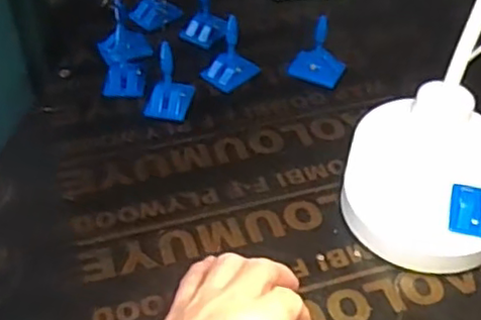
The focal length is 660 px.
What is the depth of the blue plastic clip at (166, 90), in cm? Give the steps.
Edges: (168, 43), (149, 118)
Real span: about 6.4 cm
Apparent span = sqrt((168 - 149)^2 + (118 - 43)^2) = 77 px
Depth = focal length * real span / apparent span = 660 * 6.4 / 77 = 54.9 cm
